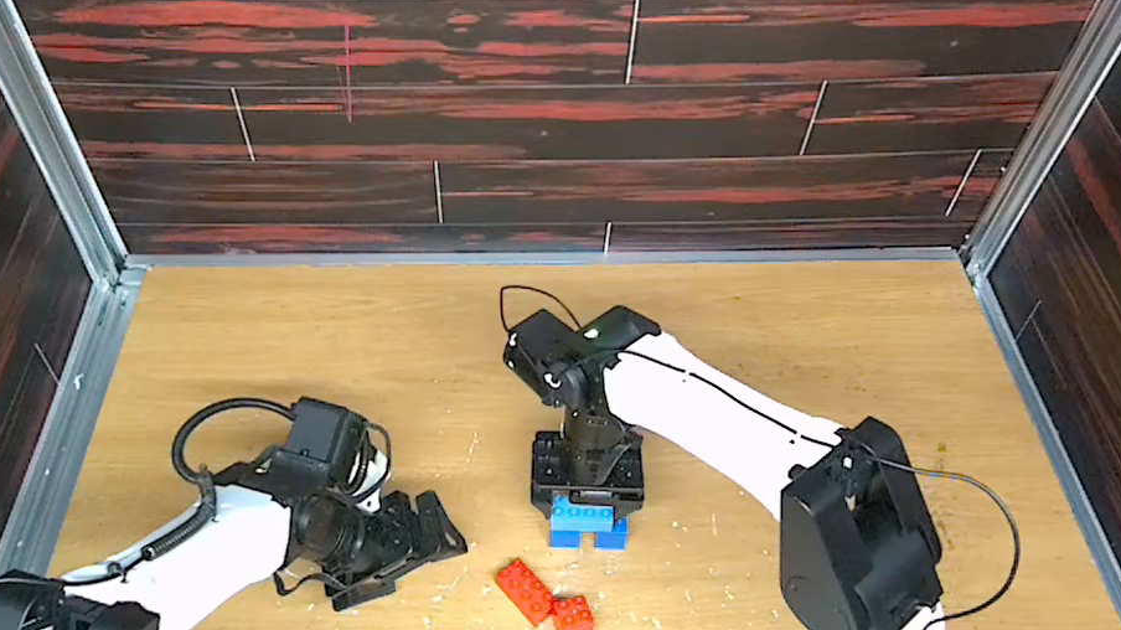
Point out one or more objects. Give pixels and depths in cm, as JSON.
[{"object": "red 2x4 brick", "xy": [530, 597], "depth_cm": 91.0}, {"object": "red 2x2 brick", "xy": [576, 620], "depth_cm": 87.4}]
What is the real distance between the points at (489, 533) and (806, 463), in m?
0.463
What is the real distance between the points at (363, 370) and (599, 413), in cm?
46.1
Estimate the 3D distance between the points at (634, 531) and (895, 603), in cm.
40.1
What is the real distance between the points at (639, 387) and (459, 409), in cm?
43.1
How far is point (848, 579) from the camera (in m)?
0.566
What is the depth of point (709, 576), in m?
0.942
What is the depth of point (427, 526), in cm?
81.6
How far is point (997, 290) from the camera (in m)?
1.244
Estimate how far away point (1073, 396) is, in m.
1.070
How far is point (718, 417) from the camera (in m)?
0.629
